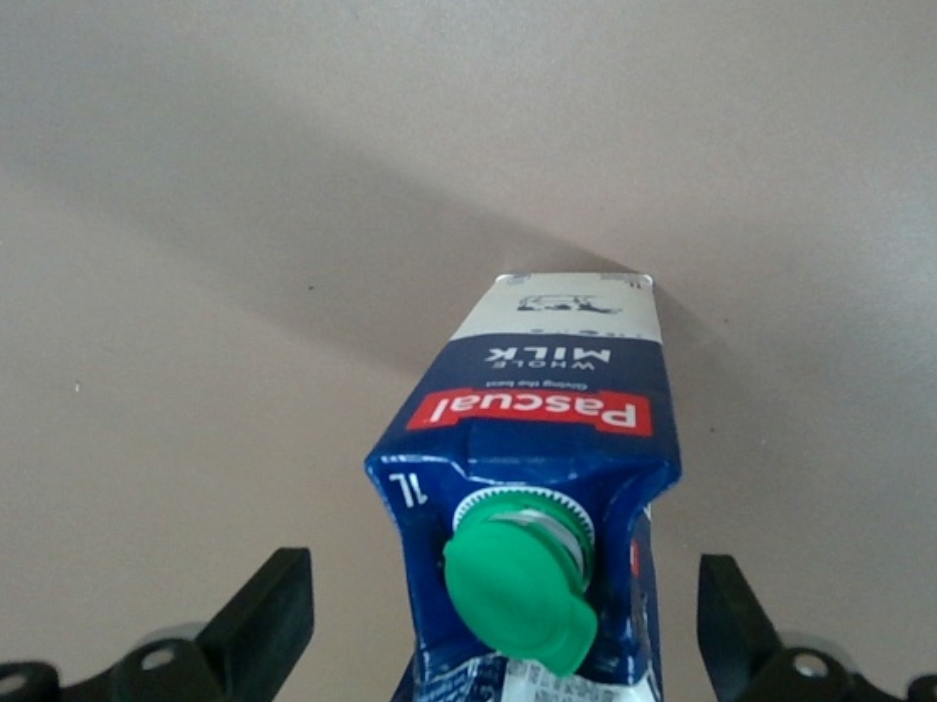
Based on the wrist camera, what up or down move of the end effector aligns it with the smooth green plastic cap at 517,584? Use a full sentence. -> In the tool frame, the up-or-down offset from the tool line to the smooth green plastic cap at 517,584 is 1.8 cm up.
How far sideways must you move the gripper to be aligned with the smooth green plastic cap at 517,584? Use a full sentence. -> The side offset from the fingertips to the smooth green plastic cap at 517,584 works out to 0.5 cm right.
